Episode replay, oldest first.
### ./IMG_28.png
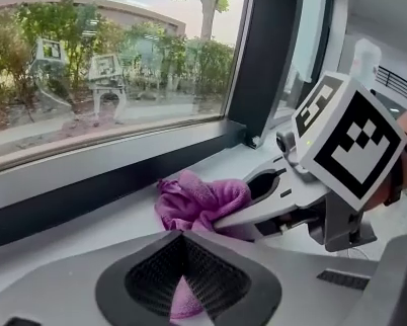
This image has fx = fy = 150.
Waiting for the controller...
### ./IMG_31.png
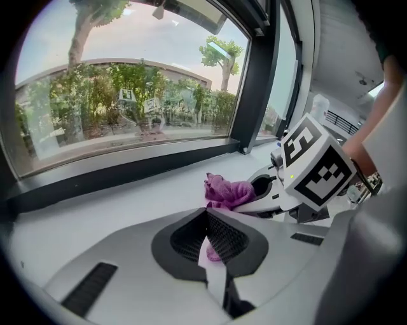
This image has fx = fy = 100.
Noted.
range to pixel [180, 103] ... 281 millimeters.
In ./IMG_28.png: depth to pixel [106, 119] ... 211 millimeters.
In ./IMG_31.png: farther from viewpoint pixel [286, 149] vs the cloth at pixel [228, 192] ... The cloth at pixel [228, 192].
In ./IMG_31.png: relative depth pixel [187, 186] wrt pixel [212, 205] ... 64 millimeters.
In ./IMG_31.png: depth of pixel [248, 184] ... 160 millimeters.
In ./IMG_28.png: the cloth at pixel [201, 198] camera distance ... 169 millimeters.
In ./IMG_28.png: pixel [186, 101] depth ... 332 millimeters.
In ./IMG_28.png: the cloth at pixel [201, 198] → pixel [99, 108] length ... 201 millimeters.
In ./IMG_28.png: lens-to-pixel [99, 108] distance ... 193 millimeters.
